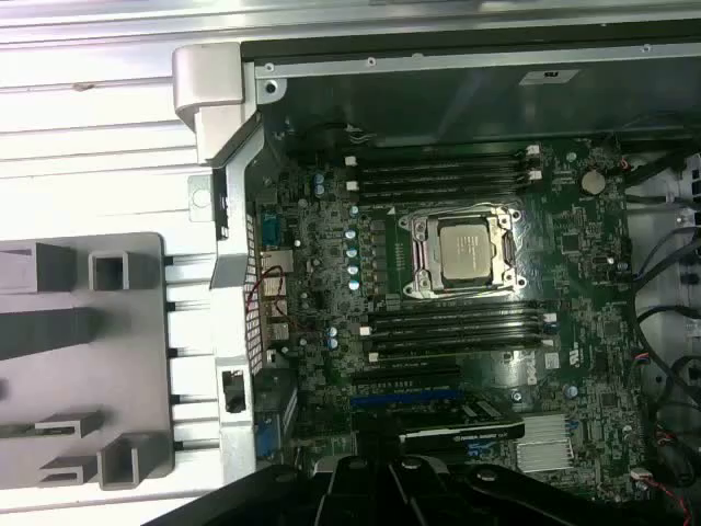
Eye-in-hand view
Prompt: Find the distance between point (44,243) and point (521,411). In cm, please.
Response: They're about 40.5 cm apart.

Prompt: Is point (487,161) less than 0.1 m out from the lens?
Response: No

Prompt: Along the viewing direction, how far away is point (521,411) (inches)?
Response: Somewhere near 14.0 in.

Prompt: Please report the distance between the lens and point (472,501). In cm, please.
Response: The camera is 11.1 cm from point (472,501).

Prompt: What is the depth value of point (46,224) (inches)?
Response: I'd say 14.7 in.

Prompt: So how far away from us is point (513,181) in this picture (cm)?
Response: The camera is 36.0 cm from point (513,181).

